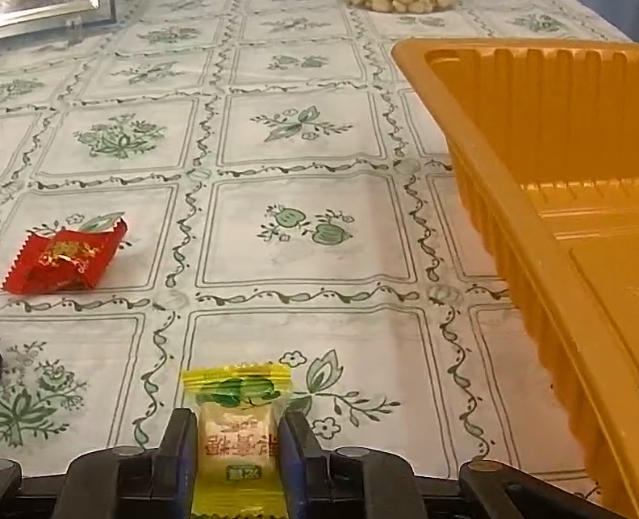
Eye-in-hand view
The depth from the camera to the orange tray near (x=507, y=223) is 151 millimeters.
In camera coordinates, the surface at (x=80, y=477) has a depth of 80 millimeters.
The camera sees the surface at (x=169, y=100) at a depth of 348 millimeters.
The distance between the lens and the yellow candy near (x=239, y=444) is 127 millimeters.
